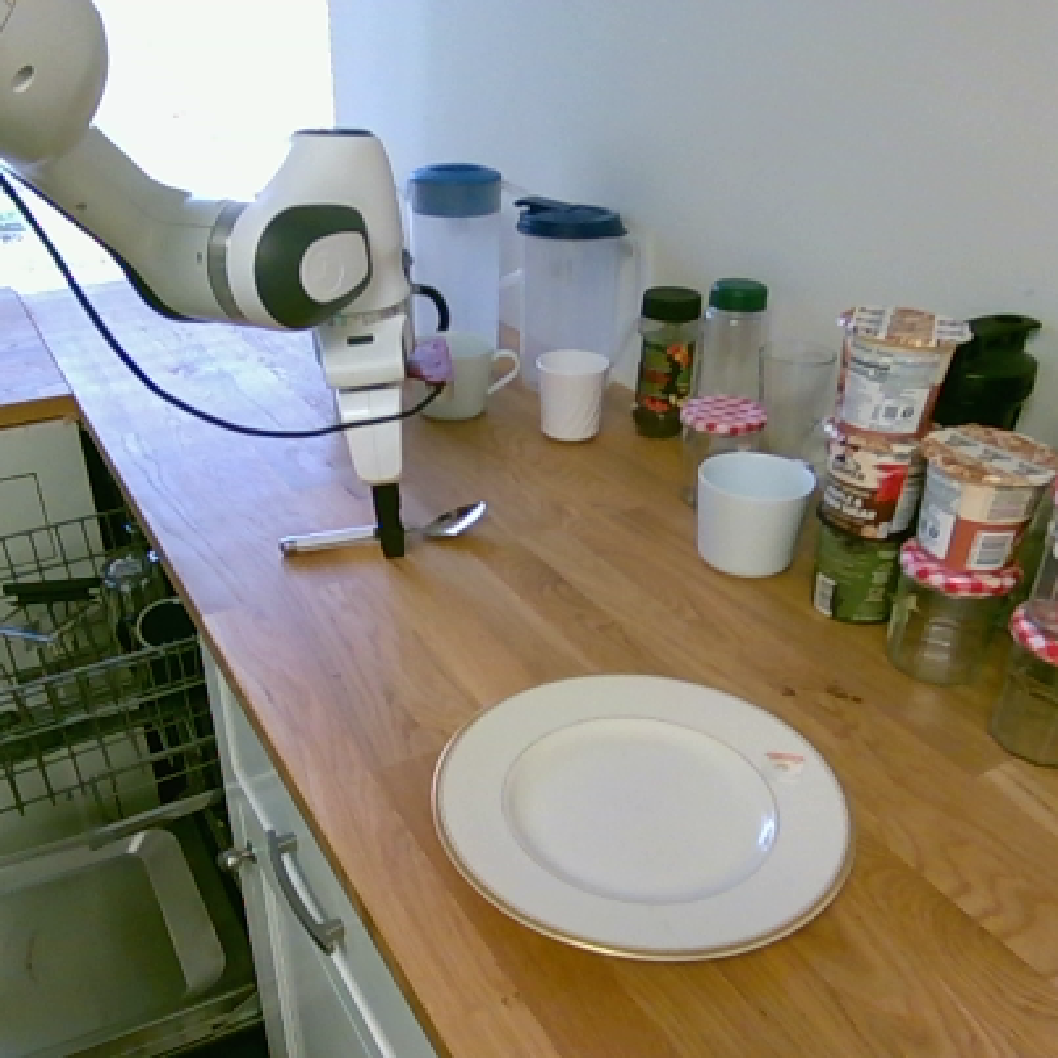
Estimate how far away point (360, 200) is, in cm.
74.8
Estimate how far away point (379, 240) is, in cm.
77.1
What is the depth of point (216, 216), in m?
0.714
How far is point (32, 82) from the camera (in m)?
0.517
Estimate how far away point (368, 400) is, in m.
0.787
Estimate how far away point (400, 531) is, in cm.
89.6
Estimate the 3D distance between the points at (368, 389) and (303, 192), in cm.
14.9
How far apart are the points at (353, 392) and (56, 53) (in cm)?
31.8
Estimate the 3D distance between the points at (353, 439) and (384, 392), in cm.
4.5
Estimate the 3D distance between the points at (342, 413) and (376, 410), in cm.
2.7
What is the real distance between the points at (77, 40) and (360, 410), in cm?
31.8
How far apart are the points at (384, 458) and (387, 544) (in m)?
0.119
